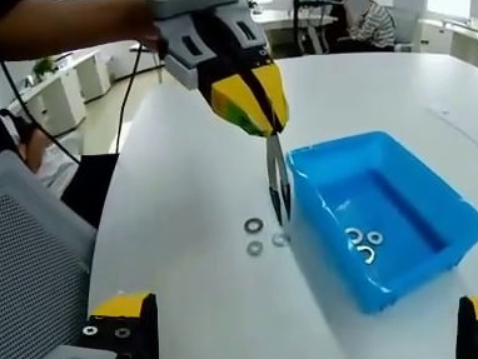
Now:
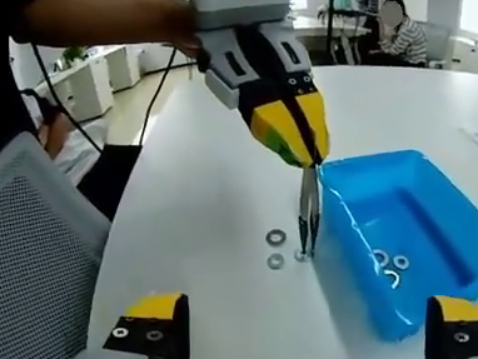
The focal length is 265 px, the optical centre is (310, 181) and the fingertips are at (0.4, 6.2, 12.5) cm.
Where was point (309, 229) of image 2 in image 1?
[281, 200]
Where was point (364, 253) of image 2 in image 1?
[338, 232]
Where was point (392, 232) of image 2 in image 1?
[364, 210]
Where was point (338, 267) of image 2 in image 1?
[315, 248]
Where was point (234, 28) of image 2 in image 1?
[190, 13]
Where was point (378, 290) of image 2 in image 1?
[355, 267]
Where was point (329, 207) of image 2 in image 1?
[300, 190]
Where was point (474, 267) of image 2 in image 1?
[447, 236]
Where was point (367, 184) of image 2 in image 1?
[337, 168]
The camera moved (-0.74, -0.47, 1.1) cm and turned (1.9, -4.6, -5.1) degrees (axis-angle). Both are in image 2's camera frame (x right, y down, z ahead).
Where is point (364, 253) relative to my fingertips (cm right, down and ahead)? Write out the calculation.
Same point in image 1: (338, 232)
Lens distortion: too large to triangulate
Estimated depth ≈ 17.8 cm
Right of the camera ≈ 3.8 cm
Down from the camera ≈ 5.1 cm
Offset = (right, down, depth) - fingertips = (3.8, 5.1, 17.8) - (0.4, 6.2, 12.5) = (3.4, -1.1, 5.3) cm
If I closed now, would that point be between the fingertips? no
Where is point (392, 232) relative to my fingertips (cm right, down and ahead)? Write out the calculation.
Same point in image 1: (364, 210)
Lens distortion: small
With the camera's turn undone = (364, 210) rotated by (-1.9, 4.6, 5.1) degrees = (384, 225)
Parallax in x = 384 - 392 = -8 px, too small to triangulate
Estimated depth ≈ 25.1 cm
Right of the camera ≈ 8.1 cm
Down from the camera ≈ 5.1 cm
Offset = (right, down, depth) - fingertips = (8.1, 5.1, 25.1) - (0.4, 6.2, 12.5) = (7.7, -1.1, 12.6) cm
If I closed now, would that point be between the fingertips? no
